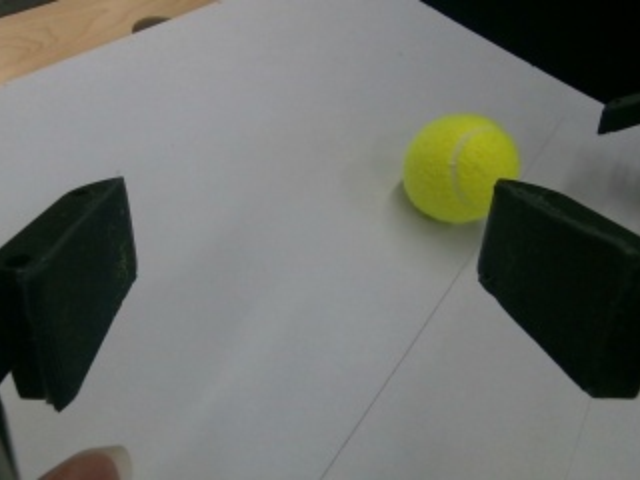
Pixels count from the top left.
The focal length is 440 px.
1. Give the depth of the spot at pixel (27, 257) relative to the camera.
6cm
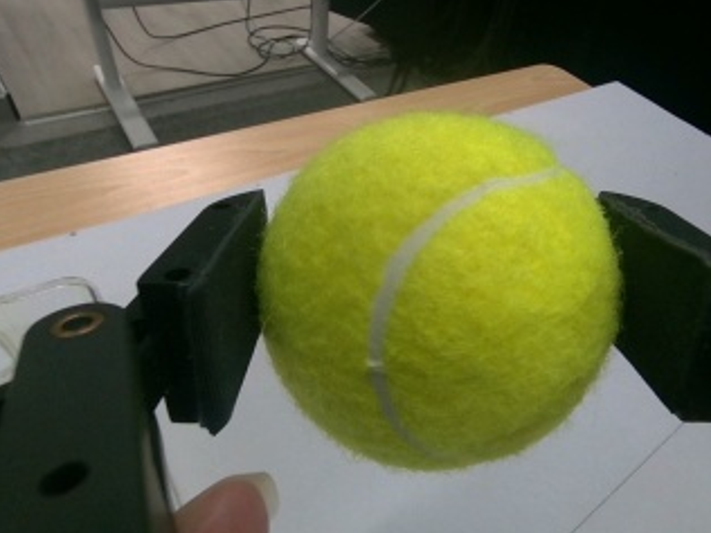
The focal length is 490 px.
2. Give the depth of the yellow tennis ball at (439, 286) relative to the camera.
7cm
